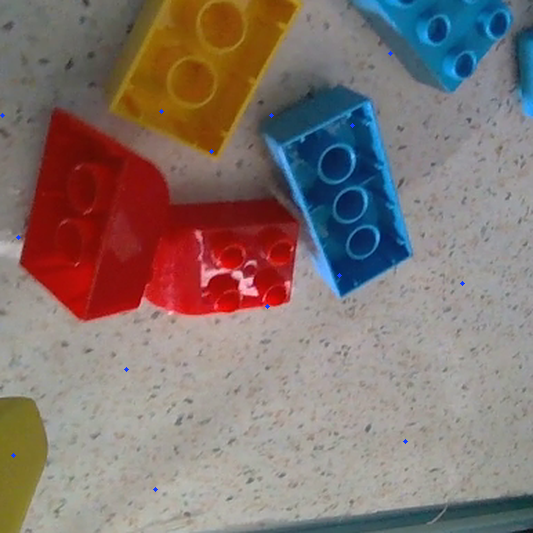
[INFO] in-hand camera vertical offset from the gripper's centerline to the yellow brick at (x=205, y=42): 5.5 centimetres up.
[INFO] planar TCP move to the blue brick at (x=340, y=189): 0.9 centimetres to the right, 0.8 centimetres up.
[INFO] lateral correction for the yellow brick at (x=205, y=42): Left.
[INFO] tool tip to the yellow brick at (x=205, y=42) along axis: 7.3 centimetres.
